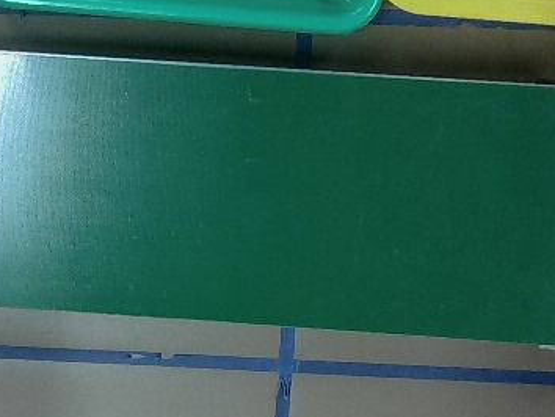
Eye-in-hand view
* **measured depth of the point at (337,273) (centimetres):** 42
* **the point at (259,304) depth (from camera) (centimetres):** 43
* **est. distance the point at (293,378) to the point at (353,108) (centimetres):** 21
